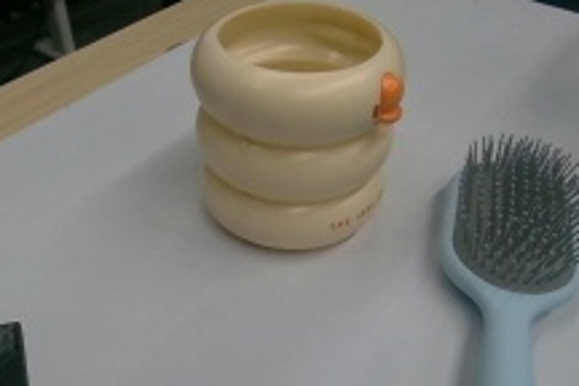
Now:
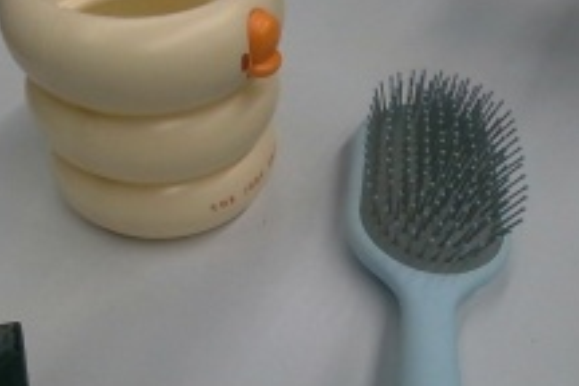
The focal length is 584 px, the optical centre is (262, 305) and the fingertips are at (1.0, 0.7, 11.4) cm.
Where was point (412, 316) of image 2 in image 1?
[493, 324]
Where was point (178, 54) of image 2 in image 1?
[324, 101]
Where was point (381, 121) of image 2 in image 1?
[475, 170]
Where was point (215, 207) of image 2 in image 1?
[334, 226]
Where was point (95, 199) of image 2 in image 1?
[238, 212]
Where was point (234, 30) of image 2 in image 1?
[370, 87]
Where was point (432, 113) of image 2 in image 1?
[518, 166]
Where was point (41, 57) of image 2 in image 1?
[218, 94]
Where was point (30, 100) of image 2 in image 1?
[199, 129]
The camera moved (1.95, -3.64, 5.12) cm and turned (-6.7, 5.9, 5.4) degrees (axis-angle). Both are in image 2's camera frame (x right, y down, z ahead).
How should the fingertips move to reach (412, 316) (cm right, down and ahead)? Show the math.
Match in image 1: (493, 324)
Lens distortion: small
Corrected for the turn = (493, 324) rotated by (6.7, -5.9, -5.4) degrees = (425, 238)
Disparity in y = 238 - 316 = -78 px
Pixels from centre = 238 - 305 = -67 px
Depth = (focal length × move down - pixels from centre × move ahead) / disparity = (584 × (-3.64) - (-67) × 5.12) / (-78) = (-2125.76 - (-343.04)) / (-78) = -1782.72 / (-78) = 22.9 cm
Right of the camera = (x - centre x) × depth / focal length = (412 - 262) × 22.9 / 584 = 5.9 cm
Down from the camera = (y - centre y) × depth / focal length = (316 - 305) × 22.9 / 584 = 0.4 cm
Offset = (right, down, depth) - fingertips = (5.9, 0.4, 22.9) - (1.0, 0.7, 11.4) = (4.9, -0.3, 11.5) cm
Between the fingers? no
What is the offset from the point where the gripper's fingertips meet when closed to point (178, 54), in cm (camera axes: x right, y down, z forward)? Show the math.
Match in image 1: (324, 101)
Lens distortion: small
Corrected for the turn = (324, 101) rotated by (6.7, -5.9, -5.4) degrees = (242, 19)
Disparity in x = 242 - 178 = 64 px
Pixels from centre = 242 - 262 = -20 px
Depth = (focal length × move right - pixels from centre × move ahead) / disparity = (584 × 1.95 - (-20) × 5.12) / 64 = (1138.8 - (-102.4)) / 64 = 1241.2 / 64 = 19.4 cm
Right of the camera = (x - centre x) × depth / focal length = (178 - 262) × 19.4 / 584 = -2.8 cm
Down from the camera = (y - centre y) × depth / focal length = (54 - 305) × 19.4 / 584 = -8.3 cm
Offset = (right, down, depth) - fingertips = (-2.8, -8.3, 19.4) - (1.0, 0.7, 11.4) = (-3.8, -9.0, 8.0) cm
Between the fingers? no
